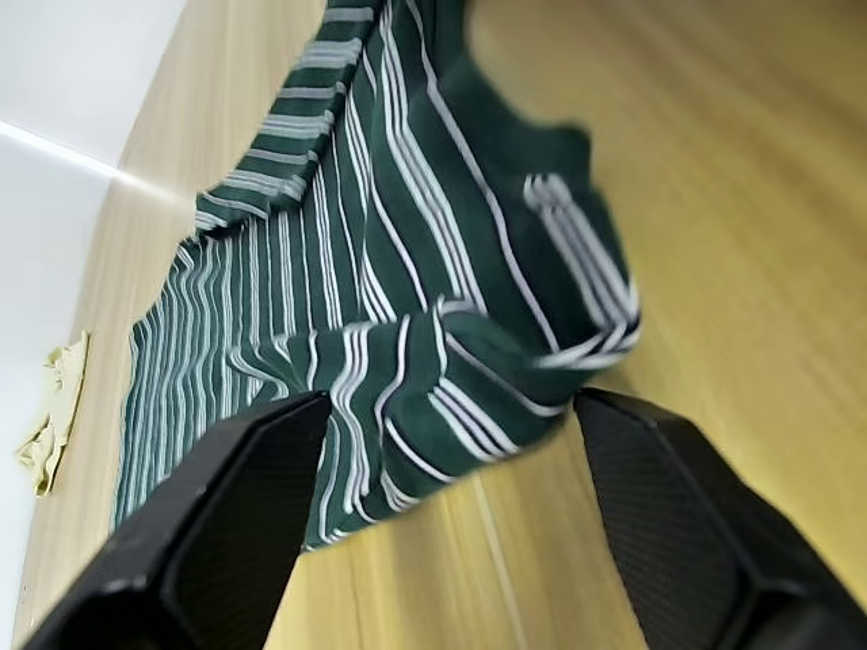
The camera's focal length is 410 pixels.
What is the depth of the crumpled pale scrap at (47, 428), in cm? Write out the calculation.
Real size ≈ 19.9 cm
Endpoints: (32, 477), (76, 342)
Apparent size = √((76 - 32)² + (477 - 342)²) = 142 px
Depth = focal length · real size / apparent size = 410 · 19.9 / 142 = 57.5 cm
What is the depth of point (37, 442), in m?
0.573
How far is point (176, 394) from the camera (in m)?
0.295
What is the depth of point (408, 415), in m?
0.130
